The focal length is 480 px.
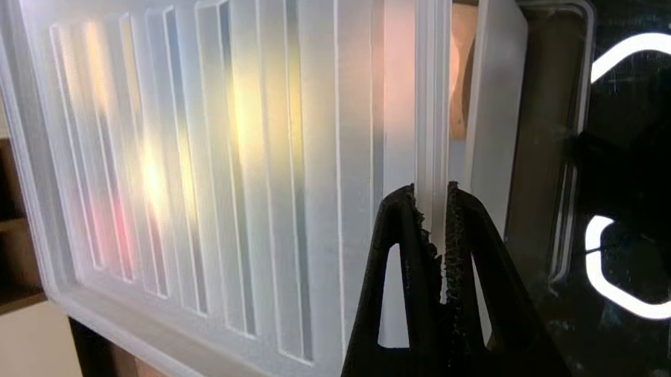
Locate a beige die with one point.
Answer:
(460, 76)

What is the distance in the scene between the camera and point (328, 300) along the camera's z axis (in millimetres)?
199

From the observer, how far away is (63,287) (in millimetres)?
317

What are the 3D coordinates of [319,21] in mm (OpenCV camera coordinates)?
(-5, -60, 179)

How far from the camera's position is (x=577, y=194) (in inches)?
7.53

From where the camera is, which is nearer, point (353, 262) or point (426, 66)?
point (426, 66)

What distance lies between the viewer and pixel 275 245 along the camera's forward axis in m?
0.211

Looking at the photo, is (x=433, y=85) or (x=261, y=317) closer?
(x=433, y=85)

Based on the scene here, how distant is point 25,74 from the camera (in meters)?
0.301

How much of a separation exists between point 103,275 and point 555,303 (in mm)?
257

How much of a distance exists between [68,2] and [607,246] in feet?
0.940

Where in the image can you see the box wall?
(498, 98)

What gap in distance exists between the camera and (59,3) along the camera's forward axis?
273mm

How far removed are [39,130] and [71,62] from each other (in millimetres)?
54

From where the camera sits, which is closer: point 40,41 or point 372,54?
point 372,54

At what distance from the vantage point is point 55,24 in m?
0.279

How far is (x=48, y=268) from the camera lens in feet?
1.036

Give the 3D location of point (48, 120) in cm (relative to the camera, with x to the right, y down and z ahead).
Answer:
(-16.7, -3.9, 30.2)

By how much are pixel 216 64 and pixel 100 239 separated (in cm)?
14.9
